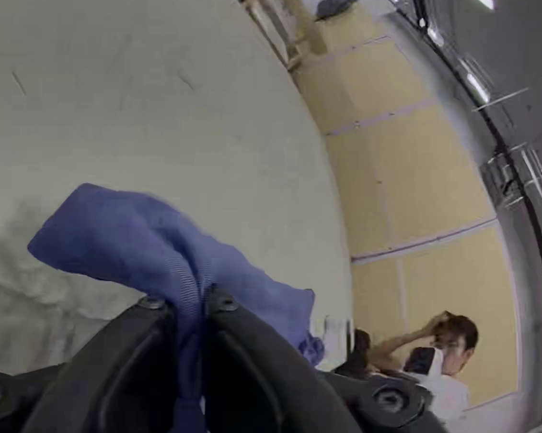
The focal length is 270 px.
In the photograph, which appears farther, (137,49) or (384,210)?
(384,210)

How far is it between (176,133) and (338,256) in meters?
0.949

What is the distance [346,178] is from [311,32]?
3.264 ft

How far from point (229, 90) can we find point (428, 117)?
186.8 centimetres

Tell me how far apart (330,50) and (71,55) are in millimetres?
2886

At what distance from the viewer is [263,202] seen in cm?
52.4

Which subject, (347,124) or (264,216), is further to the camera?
(347,124)

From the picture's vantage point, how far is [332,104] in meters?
2.199

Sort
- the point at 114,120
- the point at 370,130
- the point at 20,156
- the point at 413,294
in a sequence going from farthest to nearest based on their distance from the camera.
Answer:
the point at 370,130 → the point at 413,294 → the point at 114,120 → the point at 20,156

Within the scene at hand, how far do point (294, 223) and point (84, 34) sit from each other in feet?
1.906

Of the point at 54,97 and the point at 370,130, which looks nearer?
the point at 54,97

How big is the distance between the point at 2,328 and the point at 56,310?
0.148 feet

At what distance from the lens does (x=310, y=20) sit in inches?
47.14

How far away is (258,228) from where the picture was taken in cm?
48.1

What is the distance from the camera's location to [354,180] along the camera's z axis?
1.870 meters

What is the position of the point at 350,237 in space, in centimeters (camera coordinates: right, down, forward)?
(50.6, 14.0, 173.2)

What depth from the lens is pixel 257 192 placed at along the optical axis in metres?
0.501

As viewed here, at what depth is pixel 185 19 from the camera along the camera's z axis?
39.3 cm

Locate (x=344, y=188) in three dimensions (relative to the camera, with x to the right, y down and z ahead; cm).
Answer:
(51.2, -17.6, 187.5)

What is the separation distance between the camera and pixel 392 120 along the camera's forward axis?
190.3cm

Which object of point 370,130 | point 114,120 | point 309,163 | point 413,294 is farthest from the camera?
point 370,130

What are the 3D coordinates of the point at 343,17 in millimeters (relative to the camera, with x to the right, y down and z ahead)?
(1005, -2217, 2598)

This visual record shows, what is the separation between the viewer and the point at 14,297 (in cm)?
12.1
